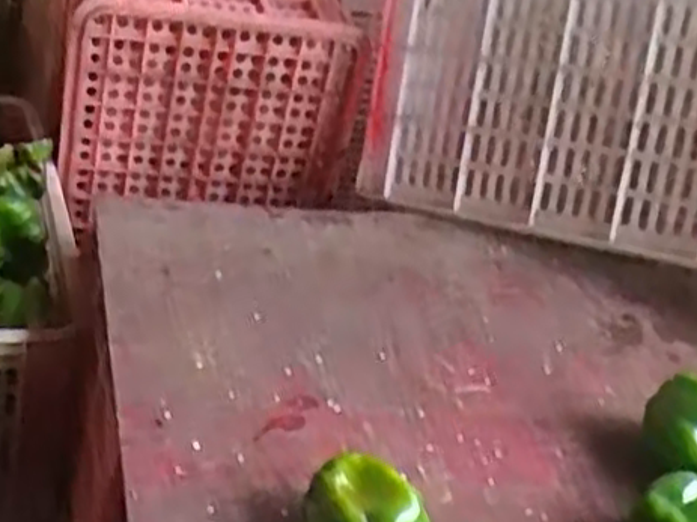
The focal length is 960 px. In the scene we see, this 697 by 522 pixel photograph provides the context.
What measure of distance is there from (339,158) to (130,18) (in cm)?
32.1

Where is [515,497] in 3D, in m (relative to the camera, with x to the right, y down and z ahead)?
(0.122, 0.176, 0.750)

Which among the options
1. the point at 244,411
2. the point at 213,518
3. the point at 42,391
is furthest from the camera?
the point at 42,391

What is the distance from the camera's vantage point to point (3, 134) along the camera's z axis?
1.231m

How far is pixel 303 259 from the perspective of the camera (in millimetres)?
938

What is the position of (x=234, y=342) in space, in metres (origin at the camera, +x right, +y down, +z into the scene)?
(-0.098, 0.069, 0.812)

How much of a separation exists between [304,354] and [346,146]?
46.2 centimetres

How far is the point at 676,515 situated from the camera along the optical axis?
69.2 centimetres

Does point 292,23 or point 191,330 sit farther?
point 292,23

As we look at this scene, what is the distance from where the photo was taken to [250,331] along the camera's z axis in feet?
2.714

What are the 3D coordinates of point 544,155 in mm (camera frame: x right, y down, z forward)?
(205, -113, 1058)

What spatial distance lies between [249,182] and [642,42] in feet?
1.578

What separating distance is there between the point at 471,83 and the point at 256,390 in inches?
18.61

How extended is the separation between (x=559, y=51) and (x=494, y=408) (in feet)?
1.350

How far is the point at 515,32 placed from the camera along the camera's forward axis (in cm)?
103.5

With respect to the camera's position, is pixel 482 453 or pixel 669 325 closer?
pixel 482 453

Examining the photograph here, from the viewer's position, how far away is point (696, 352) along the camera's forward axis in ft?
3.242

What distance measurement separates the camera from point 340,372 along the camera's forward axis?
813 mm

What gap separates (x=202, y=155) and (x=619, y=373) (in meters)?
0.546

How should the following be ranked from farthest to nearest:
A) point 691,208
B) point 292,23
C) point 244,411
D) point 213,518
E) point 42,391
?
point 292,23
point 691,208
point 42,391
point 244,411
point 213,518

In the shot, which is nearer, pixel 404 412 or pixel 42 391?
pixel 404 412

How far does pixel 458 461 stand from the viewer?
2.512ft

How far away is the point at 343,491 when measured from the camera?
0.644m
